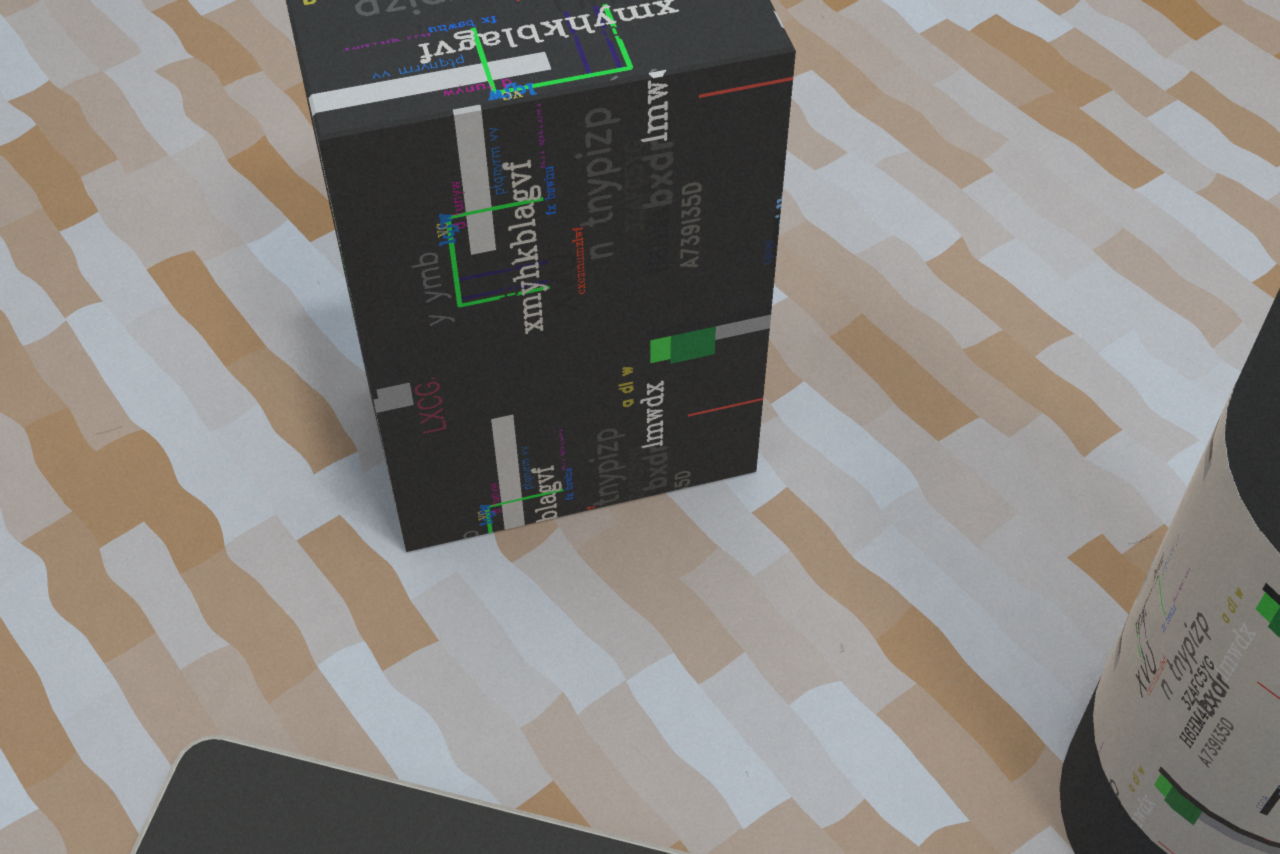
### For my depth test, please say which of the point at (337, 538) and the box at (553, 242) is the farther object.
The farther one is the point at (337, 538).

### Identify the one closer to the camera: the point at (1115, 603) or the point at (301, 113).
That's the point at (1115, 603).

### How far away does the point at (1078, 271) sit from the point where this was shot? Use cm.
That's 52.8 cm.

